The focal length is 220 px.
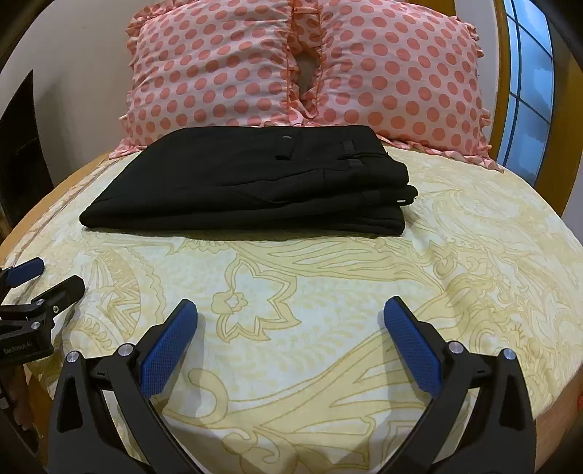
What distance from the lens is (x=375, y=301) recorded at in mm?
120

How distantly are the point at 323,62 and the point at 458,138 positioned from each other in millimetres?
308

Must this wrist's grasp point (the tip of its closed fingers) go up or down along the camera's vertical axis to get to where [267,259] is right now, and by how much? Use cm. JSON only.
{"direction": "up", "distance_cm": 2.3}

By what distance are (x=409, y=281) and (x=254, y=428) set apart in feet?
0.395

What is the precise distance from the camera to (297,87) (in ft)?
1.346

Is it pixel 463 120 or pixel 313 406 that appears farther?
pixel 463 120

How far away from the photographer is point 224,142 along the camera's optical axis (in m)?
0.276

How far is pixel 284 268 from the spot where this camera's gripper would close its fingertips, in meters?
0.023

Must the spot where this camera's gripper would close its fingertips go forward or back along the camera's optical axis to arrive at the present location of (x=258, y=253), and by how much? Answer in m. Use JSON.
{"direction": "forward", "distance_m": 0.023}

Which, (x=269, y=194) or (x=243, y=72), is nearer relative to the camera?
(x=269, y=194)

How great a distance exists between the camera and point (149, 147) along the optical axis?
10.99 inches

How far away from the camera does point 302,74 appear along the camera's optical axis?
0.415 metres

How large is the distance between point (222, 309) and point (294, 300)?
0.136 feet

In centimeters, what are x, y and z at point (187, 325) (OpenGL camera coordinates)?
(-5.1, -4.2, -9.7)

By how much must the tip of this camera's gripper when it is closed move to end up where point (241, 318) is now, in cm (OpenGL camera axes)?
(-2.8, -0.6, 1.3)

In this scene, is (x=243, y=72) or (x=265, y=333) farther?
(x=243, y=72)

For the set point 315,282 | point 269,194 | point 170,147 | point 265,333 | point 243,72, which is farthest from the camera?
point 243,72

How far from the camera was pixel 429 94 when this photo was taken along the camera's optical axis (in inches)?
11.31

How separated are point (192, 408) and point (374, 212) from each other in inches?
6.58

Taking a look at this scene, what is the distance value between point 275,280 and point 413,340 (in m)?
0.085

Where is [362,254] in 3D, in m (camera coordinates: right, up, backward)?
(0.047, -0.010, -0.148)

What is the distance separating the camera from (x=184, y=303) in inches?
4.01

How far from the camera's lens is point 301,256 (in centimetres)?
14.9

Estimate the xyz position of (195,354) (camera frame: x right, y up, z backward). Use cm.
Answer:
(-4.9, -5.9, -9.8)

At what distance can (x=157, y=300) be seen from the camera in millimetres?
123

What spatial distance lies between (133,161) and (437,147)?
518 mm

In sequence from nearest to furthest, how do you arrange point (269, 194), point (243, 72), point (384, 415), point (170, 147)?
point (384, 415) → point (269, 194) → point (170, 147) → point (243, 72)
